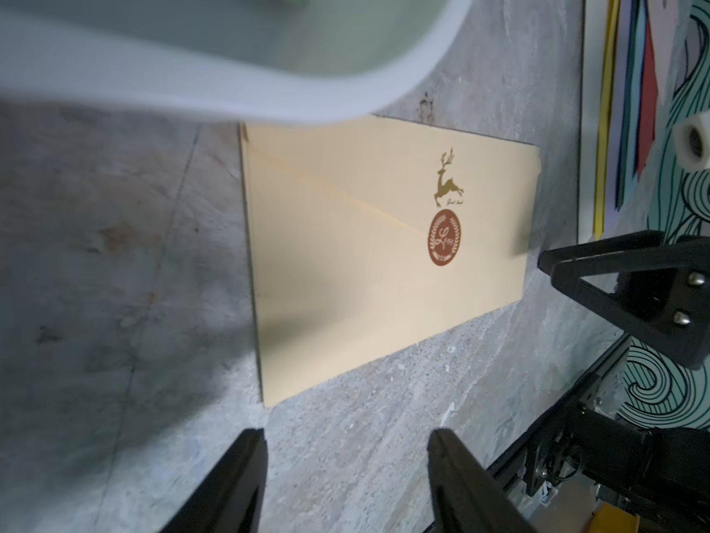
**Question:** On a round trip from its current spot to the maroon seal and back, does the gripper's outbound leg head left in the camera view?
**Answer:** No

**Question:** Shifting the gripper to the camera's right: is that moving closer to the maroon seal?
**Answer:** Yes

